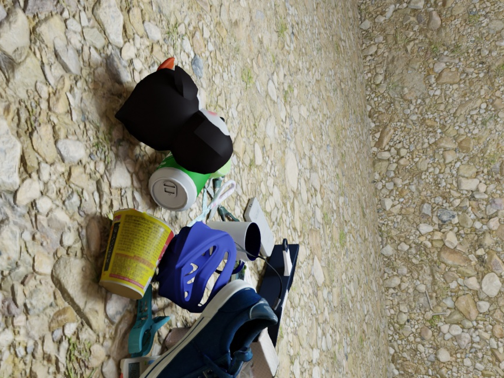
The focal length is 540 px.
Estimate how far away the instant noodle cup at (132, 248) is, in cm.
81.2
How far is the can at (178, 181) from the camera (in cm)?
97.4
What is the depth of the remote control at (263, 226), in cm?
136.0
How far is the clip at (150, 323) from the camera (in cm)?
85.5
